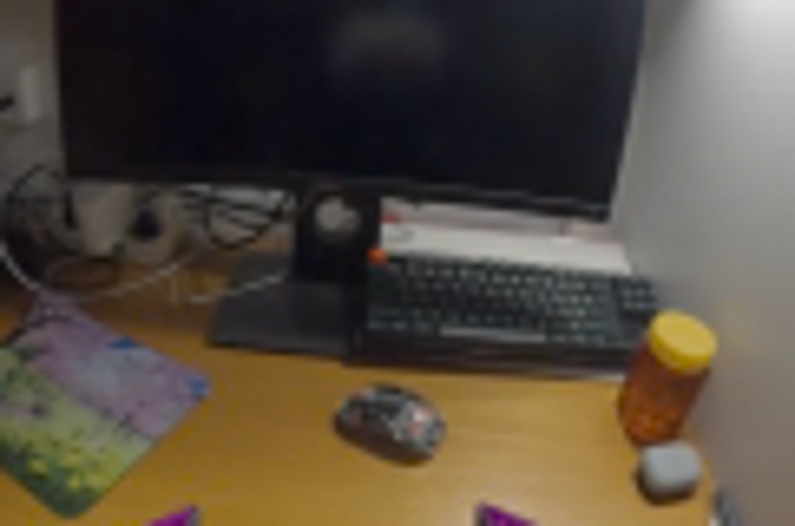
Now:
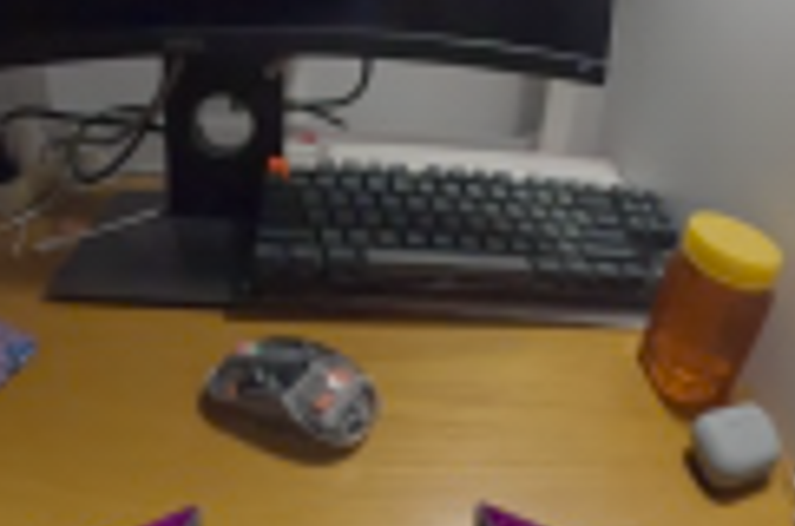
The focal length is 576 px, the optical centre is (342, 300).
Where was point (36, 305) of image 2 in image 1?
[201, 349]
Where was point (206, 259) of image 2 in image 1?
[325, 320]
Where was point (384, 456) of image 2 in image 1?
[446, 462]
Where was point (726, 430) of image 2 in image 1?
[663, 458]
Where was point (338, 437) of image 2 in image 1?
[421, 450]
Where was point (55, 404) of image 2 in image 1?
[235, 424]
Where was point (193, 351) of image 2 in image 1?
[324, 390]
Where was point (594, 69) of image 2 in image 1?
[601, 211]
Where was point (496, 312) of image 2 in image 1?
[522, 368]
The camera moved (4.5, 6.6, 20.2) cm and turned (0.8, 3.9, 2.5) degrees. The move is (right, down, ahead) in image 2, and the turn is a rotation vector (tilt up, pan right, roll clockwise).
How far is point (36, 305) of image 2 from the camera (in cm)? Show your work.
Match in image 1: (201, 349)
Lens distortion: too large to triangulate
Estimated depth ≈ 40.4 cm
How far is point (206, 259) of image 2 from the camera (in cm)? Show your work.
Match in image 1: (325, 320)
Lens distortion: small
With the camera's turn undone = (325, 320) rotated by (-0.8, -3.9, -2.5) degrees = (287, 330)
Disparity in x = 287 - 206 = 81 px
Pixels from centre = 287 - 342 = -55 px
Depth = (focal length * move right - pixels from centre * move ahead) / disparity = (576 * 4.5 - (-55) * 20.2) / 81 = (2592 - (-1111)) / 81 = 3703 / 81 = 45.7 cm
